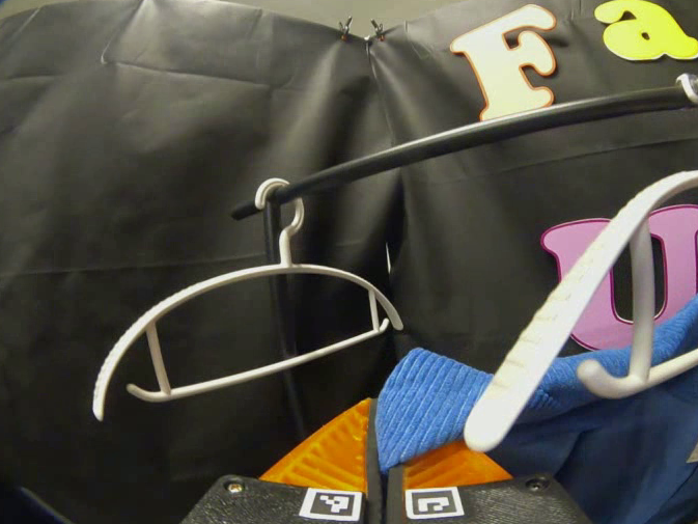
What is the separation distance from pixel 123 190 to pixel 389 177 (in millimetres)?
549

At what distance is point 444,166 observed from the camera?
676 mm

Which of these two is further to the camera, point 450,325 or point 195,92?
point 450,325

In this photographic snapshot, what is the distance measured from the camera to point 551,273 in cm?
52.1

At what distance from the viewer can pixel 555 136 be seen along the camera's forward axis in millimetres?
492

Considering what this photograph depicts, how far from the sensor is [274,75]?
22.94 inches

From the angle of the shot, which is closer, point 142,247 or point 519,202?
point 142,247

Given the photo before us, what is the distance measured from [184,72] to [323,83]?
33.3 cm

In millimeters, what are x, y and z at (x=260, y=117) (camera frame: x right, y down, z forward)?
(-169, -295, 541)

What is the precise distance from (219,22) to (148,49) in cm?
21.1

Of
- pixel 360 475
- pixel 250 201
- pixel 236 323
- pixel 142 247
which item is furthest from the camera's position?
pixel 236 323

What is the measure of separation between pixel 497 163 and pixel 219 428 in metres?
0.714

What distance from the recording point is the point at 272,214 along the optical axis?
293 millimetres

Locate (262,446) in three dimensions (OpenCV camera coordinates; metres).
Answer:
(-0.134, 0.309, 0.409)

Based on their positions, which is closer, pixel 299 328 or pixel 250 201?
pixel 250 201

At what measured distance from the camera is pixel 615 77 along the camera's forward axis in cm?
37.2

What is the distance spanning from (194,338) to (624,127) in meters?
0.785

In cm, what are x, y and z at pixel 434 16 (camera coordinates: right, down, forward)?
(21.7, -78.5, 66.4)

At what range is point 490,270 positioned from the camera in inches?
23.81

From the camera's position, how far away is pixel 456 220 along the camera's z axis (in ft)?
2.156

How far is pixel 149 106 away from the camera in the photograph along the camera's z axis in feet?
1.321

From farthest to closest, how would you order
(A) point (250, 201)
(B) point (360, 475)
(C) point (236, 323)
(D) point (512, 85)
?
(D) point (512, 85) > (C) point (236, 323) > (A) point (250, 201) > (B) point (360, 475)

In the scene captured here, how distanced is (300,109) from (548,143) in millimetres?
498
